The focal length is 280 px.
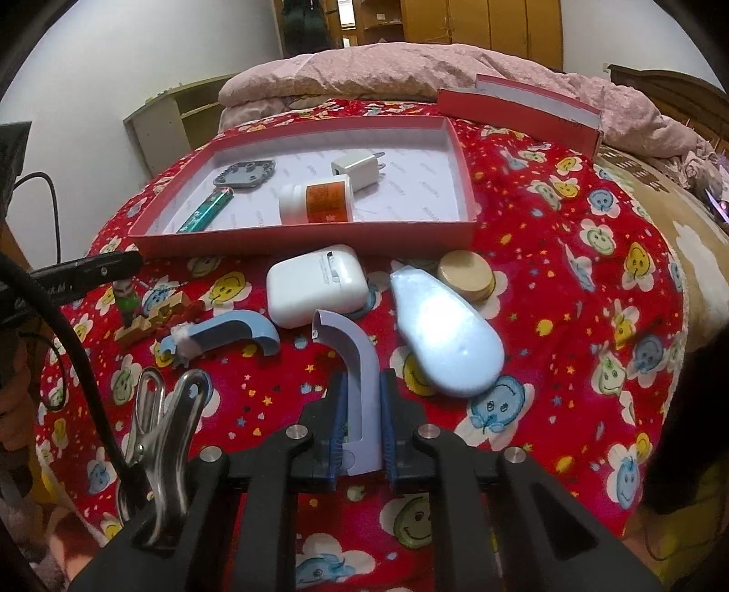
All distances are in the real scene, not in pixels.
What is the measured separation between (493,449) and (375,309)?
0.09 meters

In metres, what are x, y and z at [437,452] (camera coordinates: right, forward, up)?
(0.020, 0.068, -0.040)

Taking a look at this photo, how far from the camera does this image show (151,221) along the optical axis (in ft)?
0.68

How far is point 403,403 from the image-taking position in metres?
0.09

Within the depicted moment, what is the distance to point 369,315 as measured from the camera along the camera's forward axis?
153mm

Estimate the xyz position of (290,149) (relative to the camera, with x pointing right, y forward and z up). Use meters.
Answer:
(-0.082, 0.269, 0.174)

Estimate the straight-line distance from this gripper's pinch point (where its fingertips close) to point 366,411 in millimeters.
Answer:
28

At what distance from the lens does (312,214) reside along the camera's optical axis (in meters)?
0.15

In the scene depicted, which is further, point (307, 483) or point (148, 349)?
point (148, 349)

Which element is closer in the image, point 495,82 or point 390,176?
point 390,176

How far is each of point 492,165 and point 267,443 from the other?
0.25m

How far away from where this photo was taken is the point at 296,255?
0.575ft

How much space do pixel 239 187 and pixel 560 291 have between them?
278mm

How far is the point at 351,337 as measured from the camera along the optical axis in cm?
12.1

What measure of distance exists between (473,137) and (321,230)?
238 millimetres

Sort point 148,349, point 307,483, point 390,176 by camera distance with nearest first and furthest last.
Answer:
1. point 307,483
2. point 148,349
3. point 390,176

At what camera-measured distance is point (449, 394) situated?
11.5 centimetres

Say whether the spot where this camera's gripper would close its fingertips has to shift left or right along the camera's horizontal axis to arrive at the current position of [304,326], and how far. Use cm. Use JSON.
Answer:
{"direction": "left", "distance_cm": 3.5}

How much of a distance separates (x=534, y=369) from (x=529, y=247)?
80mm

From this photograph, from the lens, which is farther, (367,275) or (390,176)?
(390,176)

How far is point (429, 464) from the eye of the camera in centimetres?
6.7

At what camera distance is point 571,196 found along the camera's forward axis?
0.19m

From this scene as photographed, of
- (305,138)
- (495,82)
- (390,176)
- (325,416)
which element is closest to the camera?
(325,416)

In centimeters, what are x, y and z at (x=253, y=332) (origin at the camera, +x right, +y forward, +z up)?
(-5.6, 13.3, -1.3)

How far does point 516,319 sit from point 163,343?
0.641 ft

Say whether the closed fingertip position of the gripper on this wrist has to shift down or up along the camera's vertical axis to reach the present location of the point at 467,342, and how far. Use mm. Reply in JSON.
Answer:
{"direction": "up", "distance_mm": 20}

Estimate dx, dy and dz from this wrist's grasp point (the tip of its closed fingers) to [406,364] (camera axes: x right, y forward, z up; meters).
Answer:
(0.019, 0.006, 0.008)
